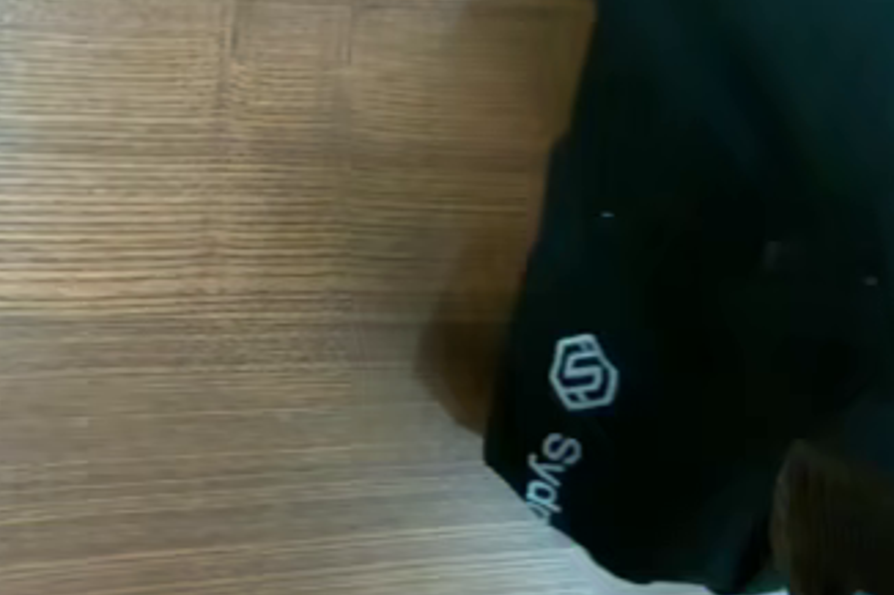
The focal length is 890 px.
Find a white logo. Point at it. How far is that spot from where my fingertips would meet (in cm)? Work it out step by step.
Where the fingertips would meet: at (344, 481), depth: about 9.5 cm
White logo: at (585, 374), depth: about 27.5 cm
Forward = object depth - fingertip depth = 27.5 - 9.5 = 18.0 cm
Right of the fingertips: about 7.3 cm
Down from the fingertips: about 3.1 cm
Straight-line distance = sqrt(forward^2 + right^2 + down^2) = sqrt(18.0^2 + 7.3^2 + 3.1^2) = 19.7 cm
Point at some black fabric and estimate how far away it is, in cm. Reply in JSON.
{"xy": [840, 132], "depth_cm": 25.4}
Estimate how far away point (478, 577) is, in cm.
32.6
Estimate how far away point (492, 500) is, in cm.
32.1
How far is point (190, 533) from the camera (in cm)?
29.6
